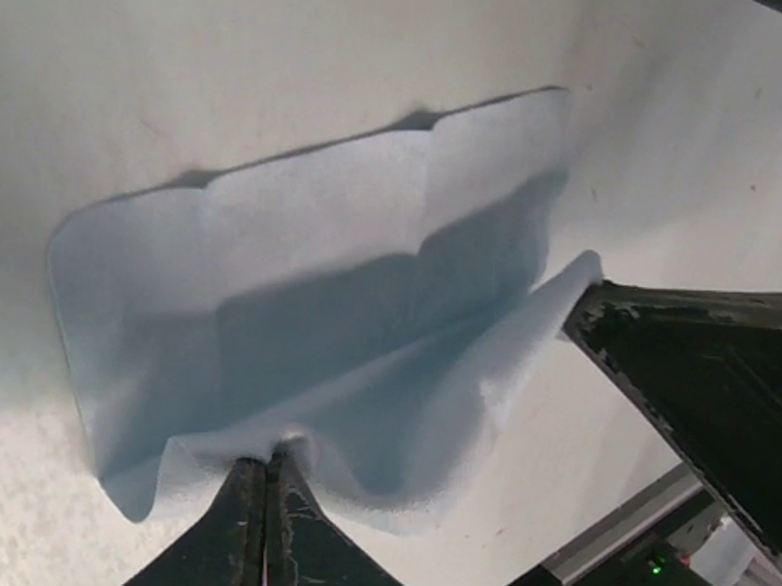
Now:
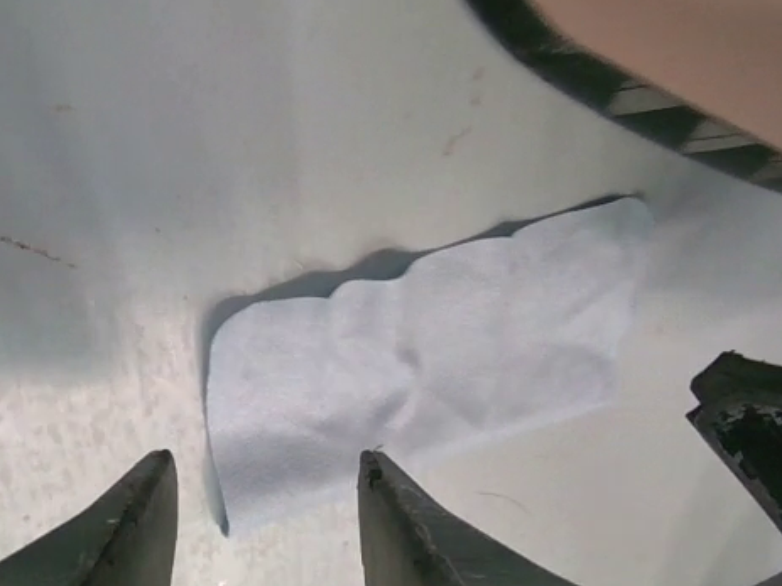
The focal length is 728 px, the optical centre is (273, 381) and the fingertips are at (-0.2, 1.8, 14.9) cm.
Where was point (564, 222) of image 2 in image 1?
[489, 107]
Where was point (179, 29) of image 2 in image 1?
out of view
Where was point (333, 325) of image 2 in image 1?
[210, 222]
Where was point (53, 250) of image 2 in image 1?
out of view
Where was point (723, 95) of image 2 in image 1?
out of view
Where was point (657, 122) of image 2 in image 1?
out of view
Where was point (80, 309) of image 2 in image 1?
out of view
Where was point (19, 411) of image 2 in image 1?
out of view
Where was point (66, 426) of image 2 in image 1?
out of view
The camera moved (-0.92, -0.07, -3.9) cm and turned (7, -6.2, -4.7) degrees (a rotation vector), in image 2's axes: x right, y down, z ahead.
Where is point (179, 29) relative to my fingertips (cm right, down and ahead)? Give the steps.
Match in image 1: out of view, so can't triangulate
Depth by eye ≈ 13.0 cm
Right of the camera = (x - centre x) × depth / focal length = (179 - 273) × 13.0 / 728 = -1.7 cm
Down from the camera = (y - centre y) × depth / focal length = (29 - 381) × 13.0 / 728 = -6.3 cm
From the fingertips = (right, down, depth) - fingertips = (-1.7, -6.3, 13.0) - (-0.2, 1.8, 14.9) = (-1.5, -8.1, -1.9) cm
If I closed now, would that point be between the fingertips? no
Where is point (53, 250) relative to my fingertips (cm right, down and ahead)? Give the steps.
Match in image 1: out of view, so can't triangulate
Depth by eye ≈ 14.0 cm
Right of the camera = (x - centre x) × depth / focal length = (53 - 273) × 14.0 / 728 = -4.2 cm
Down from the camera = (y - centre y) × depth / focal length = (250 - 381) × 14.0 / 728 = -2.5 cm
From the fingertips = (right, down, depth) - fingertips = (-4.2, -2.5, 14.0) - (-0.2, 1.8, 14.9) = (-4.0, -4.3, -0.9) cm
If I closed now, would that point be between the fingertips? no
